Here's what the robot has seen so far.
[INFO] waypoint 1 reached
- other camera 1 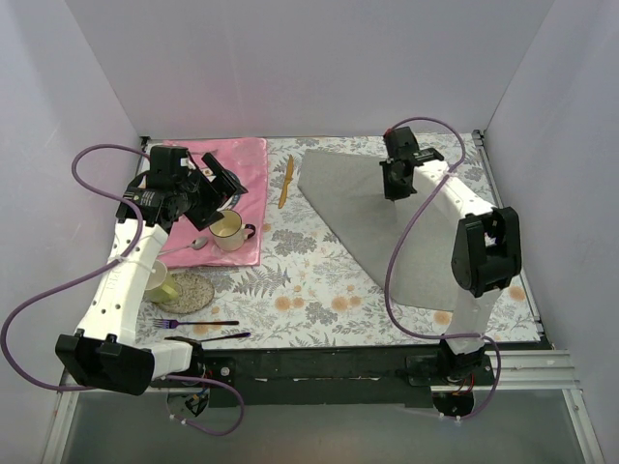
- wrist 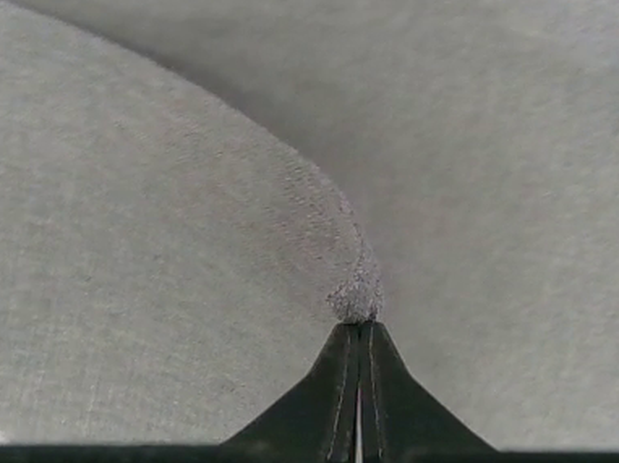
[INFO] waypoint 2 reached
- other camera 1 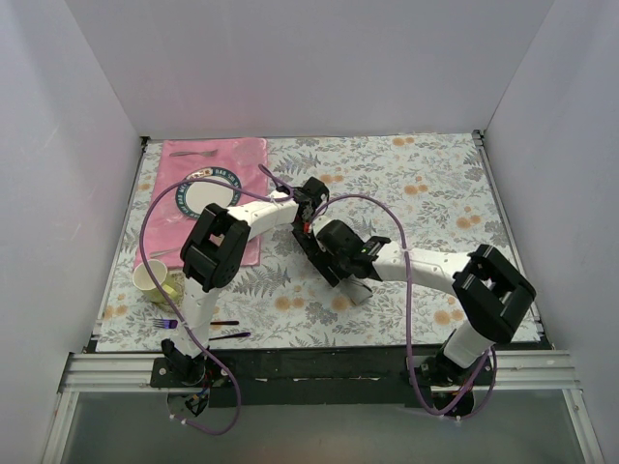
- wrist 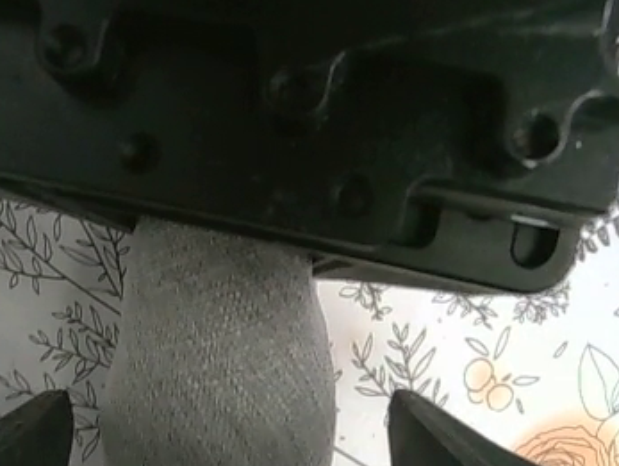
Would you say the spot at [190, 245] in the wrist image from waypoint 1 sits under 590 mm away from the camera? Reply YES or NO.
YES

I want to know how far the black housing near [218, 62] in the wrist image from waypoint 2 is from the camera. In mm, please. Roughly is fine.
65

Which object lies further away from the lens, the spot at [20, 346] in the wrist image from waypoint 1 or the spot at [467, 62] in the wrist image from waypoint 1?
spot at [20, 346] in the wrist image from waypoint 1

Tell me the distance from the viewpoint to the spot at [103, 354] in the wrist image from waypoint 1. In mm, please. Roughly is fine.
249

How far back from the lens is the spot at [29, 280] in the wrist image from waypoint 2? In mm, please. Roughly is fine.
157

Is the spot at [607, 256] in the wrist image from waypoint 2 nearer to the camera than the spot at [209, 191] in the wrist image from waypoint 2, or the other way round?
spot at [209, 191] in the wrist image from waypoint 2

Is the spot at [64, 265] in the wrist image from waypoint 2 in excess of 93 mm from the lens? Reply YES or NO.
YES

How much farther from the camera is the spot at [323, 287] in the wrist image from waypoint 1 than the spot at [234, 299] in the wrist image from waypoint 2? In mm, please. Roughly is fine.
108

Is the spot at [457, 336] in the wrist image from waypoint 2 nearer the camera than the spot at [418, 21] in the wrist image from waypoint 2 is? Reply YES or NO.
NO

